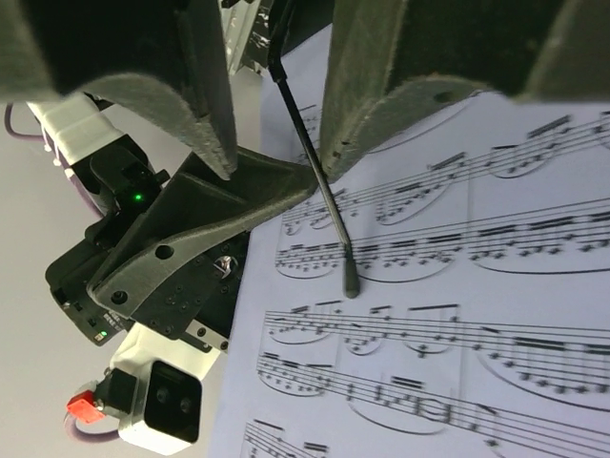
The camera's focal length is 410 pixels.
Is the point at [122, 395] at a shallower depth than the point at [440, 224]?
No
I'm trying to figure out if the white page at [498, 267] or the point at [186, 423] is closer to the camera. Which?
The white page at [498, 267] sits closer.
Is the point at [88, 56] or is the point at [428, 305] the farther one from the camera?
The farther one is the point at [428, 305].
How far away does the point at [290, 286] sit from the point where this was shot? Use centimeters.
It's roughly 16.6cm from the lens.
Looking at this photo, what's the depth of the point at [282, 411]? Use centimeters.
Somewhere near 14.6cm.
